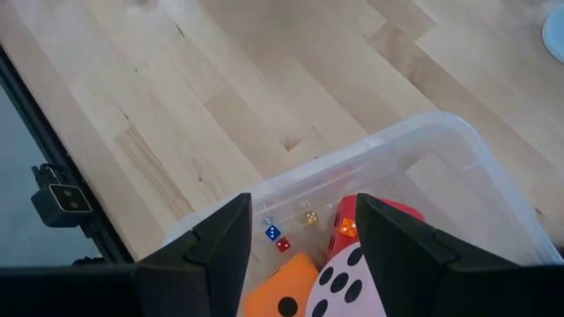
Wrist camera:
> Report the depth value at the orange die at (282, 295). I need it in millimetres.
259mm
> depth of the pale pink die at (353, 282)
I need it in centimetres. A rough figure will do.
20cm
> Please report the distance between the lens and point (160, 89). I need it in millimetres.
412mm
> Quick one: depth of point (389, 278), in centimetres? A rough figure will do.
8cm
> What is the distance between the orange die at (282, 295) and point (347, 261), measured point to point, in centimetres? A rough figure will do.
8cm
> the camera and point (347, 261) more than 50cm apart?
No
